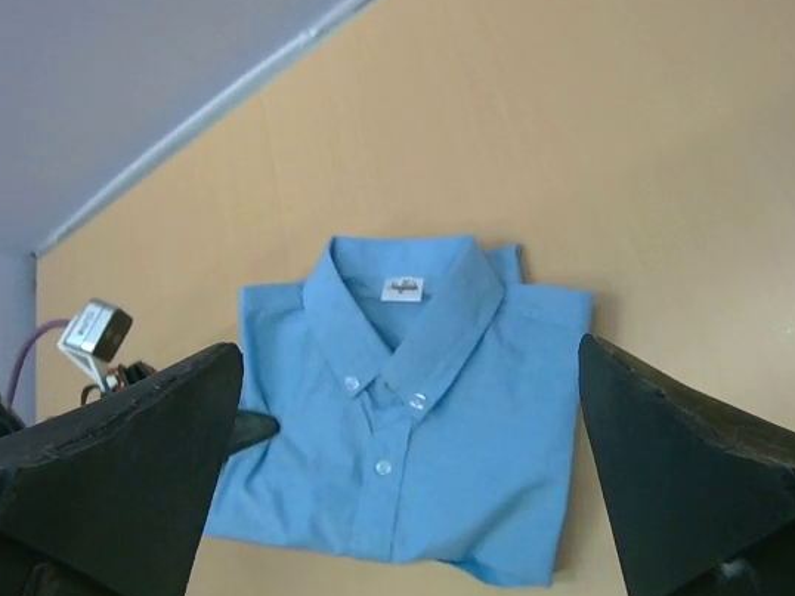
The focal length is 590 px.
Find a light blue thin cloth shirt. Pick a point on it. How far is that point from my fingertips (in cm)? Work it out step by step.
Where the fingertips would meet: pixel (407, 353), depth ≈ 14.9 cm
Light blue thin cloth shirt: pixel (427, 414), depth ≈ 42.8 cm
Forward = object depth - fingertip depth = 42.8 - 14.9 = 27.9 cm
Right of the fingertips ≈ 0.5 cm
Down from the fingertips ≈ 8.1 cm
Total distance = √(forward² + right² + down²) = √(27.9² + 0.5² + 8.1²) = 29.1 cm
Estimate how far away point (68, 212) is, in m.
0.834
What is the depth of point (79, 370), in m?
0.752
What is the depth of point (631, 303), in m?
0.398
